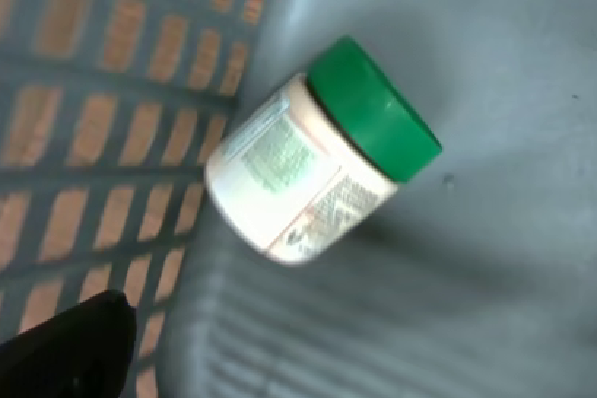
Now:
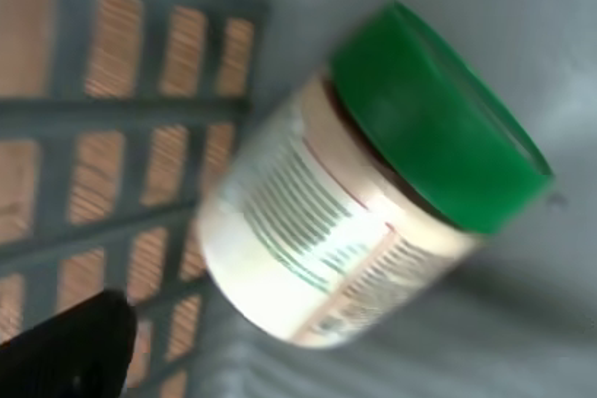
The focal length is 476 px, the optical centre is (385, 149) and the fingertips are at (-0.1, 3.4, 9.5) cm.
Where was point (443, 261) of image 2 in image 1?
[372, 199]
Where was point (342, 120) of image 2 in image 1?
[313, 101]
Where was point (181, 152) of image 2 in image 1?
[192, 131]
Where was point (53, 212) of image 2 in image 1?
[113, 153]
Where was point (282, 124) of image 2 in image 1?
[273, 105]
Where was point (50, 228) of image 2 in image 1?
[107, 163]
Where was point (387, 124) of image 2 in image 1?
[342, 105]
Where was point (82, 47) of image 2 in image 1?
[150, 46]
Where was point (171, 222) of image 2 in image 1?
[177, 181]
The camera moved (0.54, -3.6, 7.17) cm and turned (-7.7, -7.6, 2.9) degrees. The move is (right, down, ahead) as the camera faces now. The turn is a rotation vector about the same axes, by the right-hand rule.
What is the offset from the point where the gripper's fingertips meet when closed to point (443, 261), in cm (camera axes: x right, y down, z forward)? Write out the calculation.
Match in image 1: (372, 199)
Lens distortion: small
Corrected for the turn = (372, 199) rotated by (7.7, 7.6, -2.9) degrees = (436, 134)
Parallax in y = 134 - 261 = -127 px
Pixels from centre = 134 - 149 = -15 px
Depth = (focal length × move down - pixels from centre × move ahead) / parallax = (476 × (-3.6) - (-15) × 7.17) / (-127) = (-1713.6 - (-107.55)) / (-127) = -1606.05 / (-127) = 12.6 cm
Right of the camera = (x - centre x) × depth / focal length = (443 - 385) × 12.6 / 476 = 1.5 cm
Down from the camera = (y - centre y) × depth / focal length = (261 - 149) × 12.6 / 476 = 3.0 cm
From the fingertips = (right, down, depth) - fingertips = (1.5, 3.0, 12.6) - (-0.1, 3.4, 9.5) = (1.6, -0.4, 3.1) cm
Between the fingers? no
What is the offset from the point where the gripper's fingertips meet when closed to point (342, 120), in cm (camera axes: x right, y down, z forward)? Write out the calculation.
Match in image 1: (313, 101)
Lens distortion: small
Corrected for the turn = (313, 101) rotated by (7.7, 7.6, -2.9) degrees = (372, 38)
Parallax in y = 38 - 120 = -82 px
Pixels from centre = 38 - 149 = -111 px
Depth = (focal length × move down - pixels from centre × move ahead) / parallax = (476 × (-3.6) - (-111) × 7.17) / (-82) = (-1713.6 - (-795.87)) / (-82) = -917.73 / (-82) = 11.2 cm
Right of the camera = (x - centre x) × depth / focal length = (342 - 385) × 11.2 / 476 = -1.0 cm
Down from the camera = (y - centre y) × depth / focal length = (120 - 149) × 11.2 / 476 = -0.7 cm
From the fingertips = (right, down, depth) - fingertips = (-1.0, -0.7, 11.2) - (-0.1, 3.4, 9.5) = (-0.9, -4.1, 1.7) cm
Between the fingers? no
